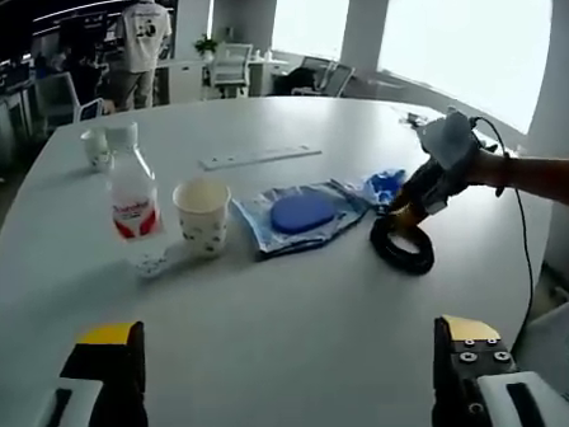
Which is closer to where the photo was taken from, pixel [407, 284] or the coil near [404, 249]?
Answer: pixel [407, 284]
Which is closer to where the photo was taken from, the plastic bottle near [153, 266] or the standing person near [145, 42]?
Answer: plastic bottle
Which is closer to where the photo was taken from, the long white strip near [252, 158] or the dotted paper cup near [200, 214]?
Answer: dotted paper cup
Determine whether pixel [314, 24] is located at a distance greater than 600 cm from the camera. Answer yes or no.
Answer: No
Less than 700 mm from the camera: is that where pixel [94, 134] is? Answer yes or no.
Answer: Yes
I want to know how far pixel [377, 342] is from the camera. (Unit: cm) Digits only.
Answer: 25
